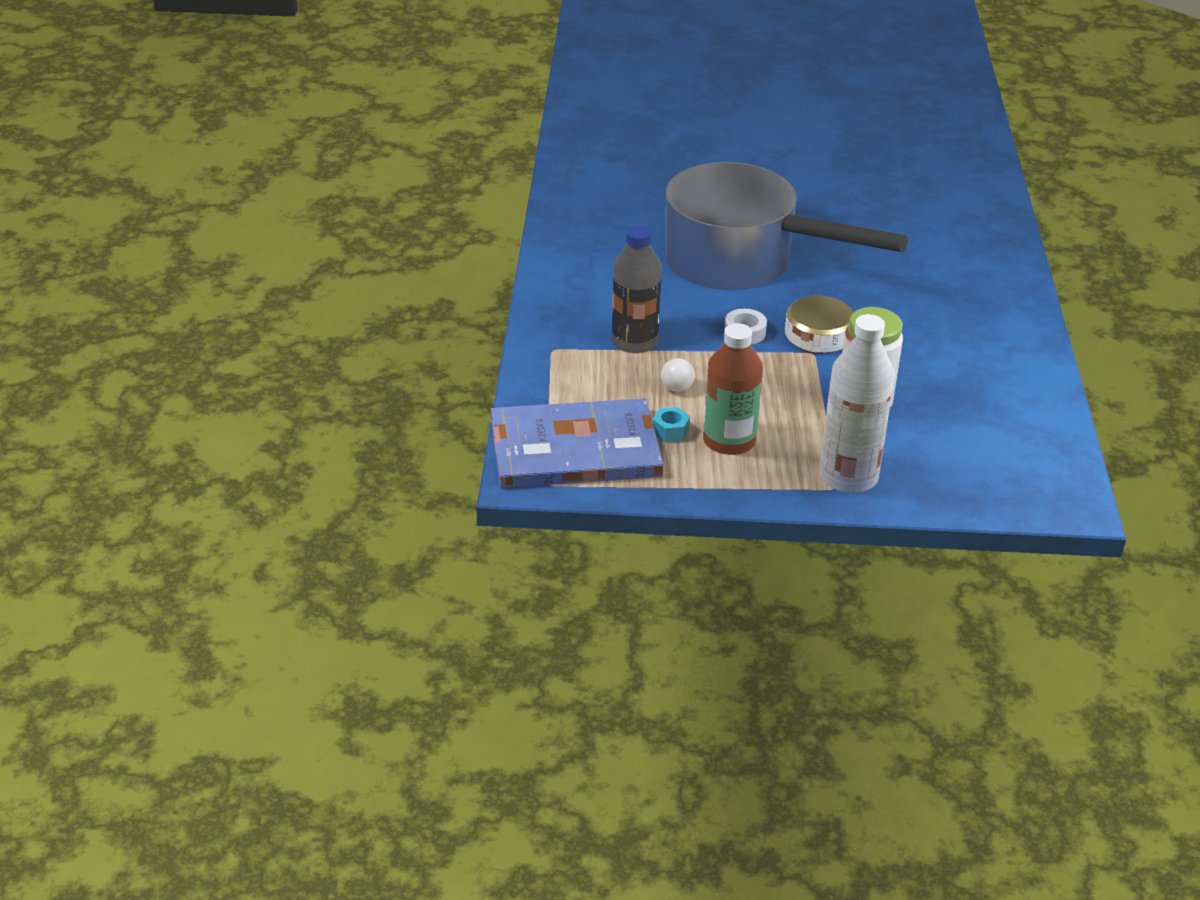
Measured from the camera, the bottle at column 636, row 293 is 206cm away.
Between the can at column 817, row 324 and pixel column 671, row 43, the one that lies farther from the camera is pixel column 671, row 43.
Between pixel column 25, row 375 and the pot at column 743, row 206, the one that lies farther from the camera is pixel column 25, row 375.
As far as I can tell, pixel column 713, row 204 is 233cm from the camera.
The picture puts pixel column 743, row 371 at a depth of 189cm.
